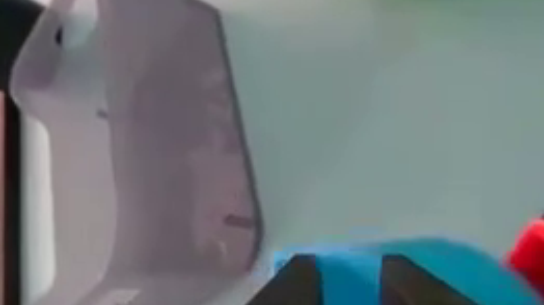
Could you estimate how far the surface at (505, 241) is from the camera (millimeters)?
228 mm
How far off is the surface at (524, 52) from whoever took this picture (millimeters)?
235 mm
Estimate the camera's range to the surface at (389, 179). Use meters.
0.277 m
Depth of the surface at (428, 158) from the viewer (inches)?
10.3 in
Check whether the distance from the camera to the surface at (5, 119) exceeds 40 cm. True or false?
true
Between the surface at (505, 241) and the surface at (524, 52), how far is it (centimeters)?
6.7 cm
